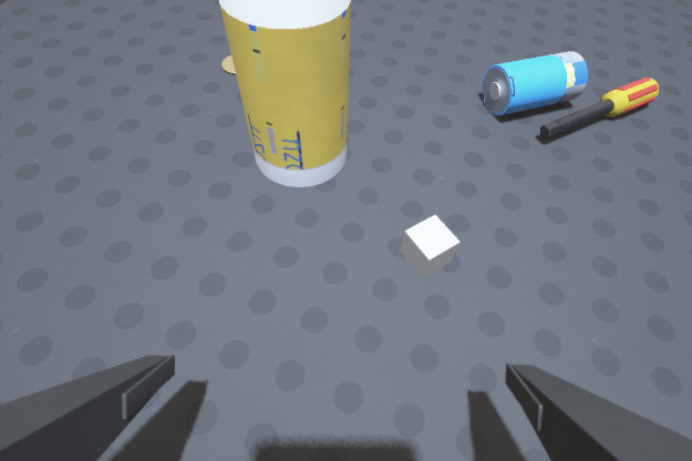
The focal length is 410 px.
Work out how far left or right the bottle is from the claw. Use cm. 2 cm to the left
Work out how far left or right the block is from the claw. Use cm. 4 cm to the right
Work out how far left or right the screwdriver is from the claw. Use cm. 17 cm to the right
